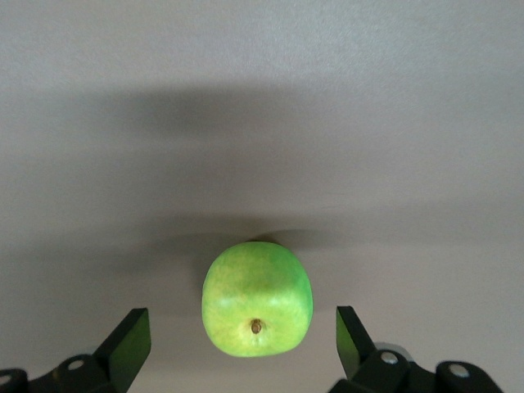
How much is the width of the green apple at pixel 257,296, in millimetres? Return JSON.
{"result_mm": 77}
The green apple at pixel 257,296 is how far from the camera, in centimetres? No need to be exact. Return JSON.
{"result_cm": 21}
